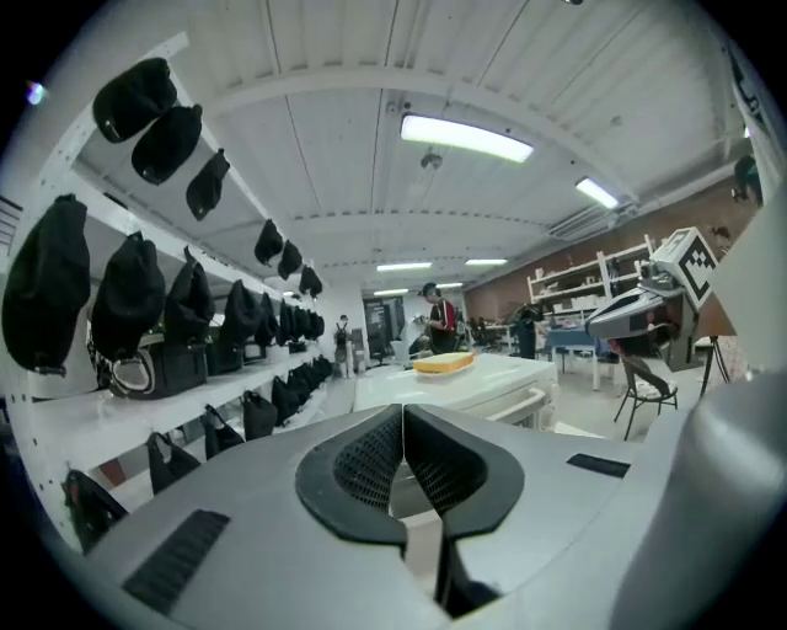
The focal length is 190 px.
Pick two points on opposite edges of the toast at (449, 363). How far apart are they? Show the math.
Actual span ~ 15.0 cm
Edges: (413, 368), (474, 360)
Apparent span = sqrt((474 - 413)**2 + (368 - 360)**2) = 62 px
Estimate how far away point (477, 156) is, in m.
1.742
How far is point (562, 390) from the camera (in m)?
2.022
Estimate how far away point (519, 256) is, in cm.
480.4
